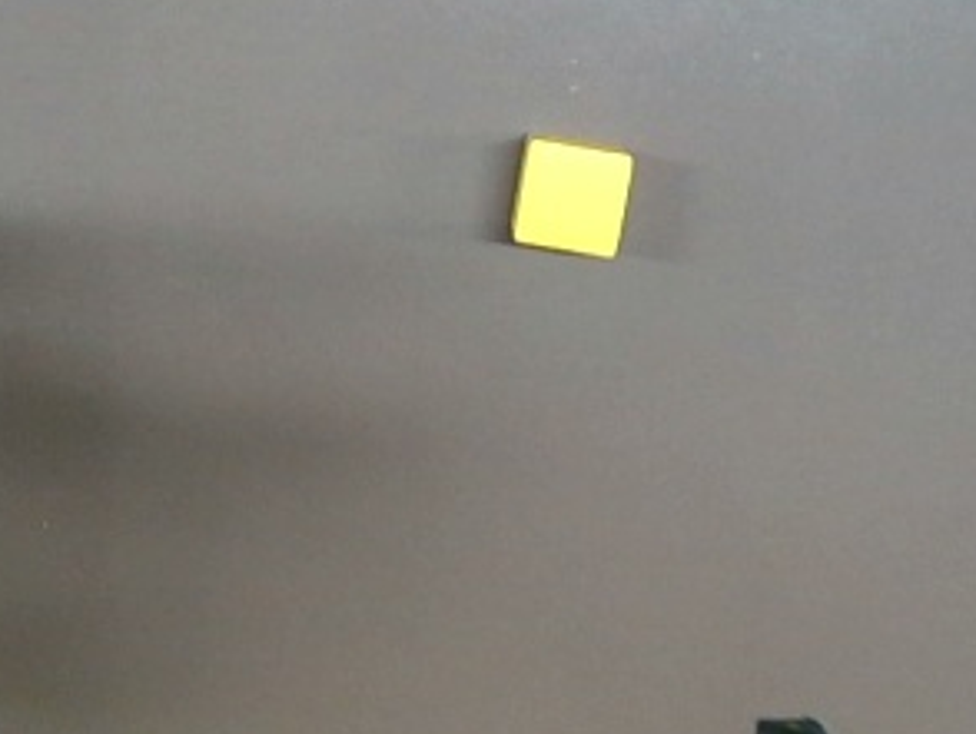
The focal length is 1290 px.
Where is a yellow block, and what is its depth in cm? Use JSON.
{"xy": [575, 187], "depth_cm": 61.4}
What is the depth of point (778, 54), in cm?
64.5
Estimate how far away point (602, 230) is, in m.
0.617
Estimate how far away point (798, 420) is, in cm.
67.8
